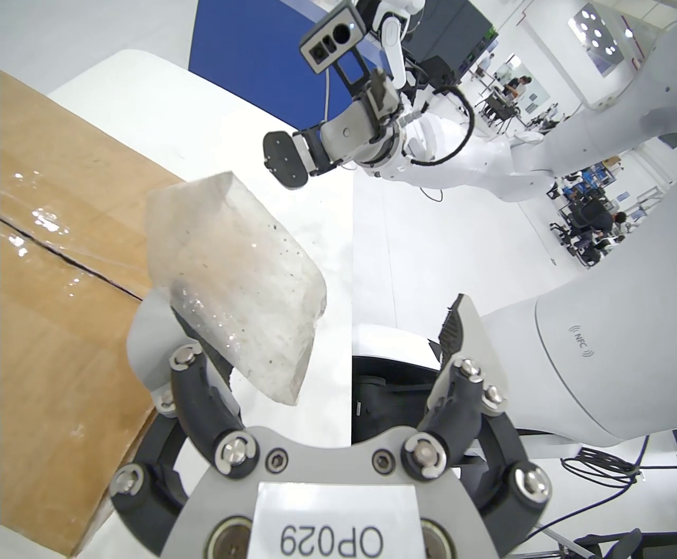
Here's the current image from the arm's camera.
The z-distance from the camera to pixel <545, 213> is 4646 millimetres.
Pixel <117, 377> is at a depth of 133 millimetres.
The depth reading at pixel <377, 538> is 45 millimetres.
